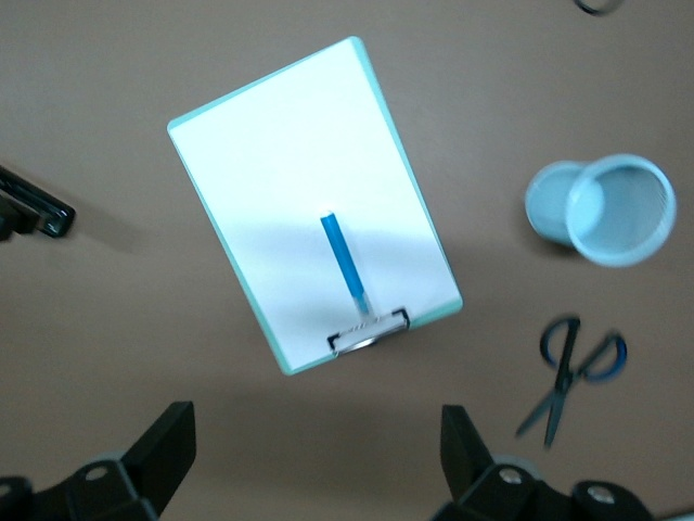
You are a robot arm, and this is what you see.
I need to line up with the white notepad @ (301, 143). How far sideways, in cm? Digits only. Use signs: + is right.
=> -3.6
Looking at this wrist-camera photo, should the end effector go up or down to be pointed right at the blue marker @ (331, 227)?
=> up
Along the line the hand is pointing, how far ahead of the fingertips does the blue marker lie, in cm? Digits only.
=> 29.2
